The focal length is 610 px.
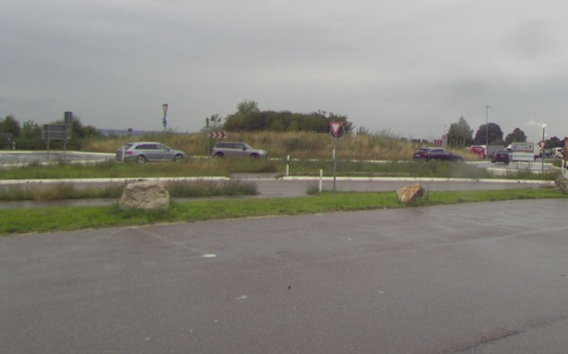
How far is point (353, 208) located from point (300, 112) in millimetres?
58559

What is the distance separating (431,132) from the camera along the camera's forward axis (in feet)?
199

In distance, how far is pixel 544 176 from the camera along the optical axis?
114ft

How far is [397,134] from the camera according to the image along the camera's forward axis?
6499 centimetres

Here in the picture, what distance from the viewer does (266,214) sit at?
37.2 ft

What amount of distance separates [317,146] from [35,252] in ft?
153

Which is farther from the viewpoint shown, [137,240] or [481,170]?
[481,170]

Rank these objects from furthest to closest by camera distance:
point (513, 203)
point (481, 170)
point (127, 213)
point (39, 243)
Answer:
1. point (481, 170)
2. point (513, 203)
3. point (127, 213)
4. point (39, 243)

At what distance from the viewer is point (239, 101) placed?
253ft

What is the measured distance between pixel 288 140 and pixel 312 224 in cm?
4384

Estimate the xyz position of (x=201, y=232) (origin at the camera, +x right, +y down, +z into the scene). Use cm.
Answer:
(-118, 78, 910)

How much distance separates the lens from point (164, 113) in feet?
125

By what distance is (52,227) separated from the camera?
31.2ft

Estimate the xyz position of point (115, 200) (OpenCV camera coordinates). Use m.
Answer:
(-2.94, 0.39, 11.15)

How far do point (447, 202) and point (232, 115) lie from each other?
57.7 metres

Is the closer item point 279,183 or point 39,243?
point 39,243

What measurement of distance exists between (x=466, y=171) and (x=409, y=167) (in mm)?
4677

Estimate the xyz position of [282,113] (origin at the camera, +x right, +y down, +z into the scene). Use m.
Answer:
(-0.12, -6.92, 68.99)

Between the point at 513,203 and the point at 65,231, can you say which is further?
the point at 513,203

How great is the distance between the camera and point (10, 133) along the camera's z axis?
243ft

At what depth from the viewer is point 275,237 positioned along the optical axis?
8809 millimetres

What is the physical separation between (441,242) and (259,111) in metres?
60.8

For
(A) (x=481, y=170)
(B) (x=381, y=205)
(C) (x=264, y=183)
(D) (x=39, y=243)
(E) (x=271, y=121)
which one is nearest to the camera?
(D) (x=39, y=243)
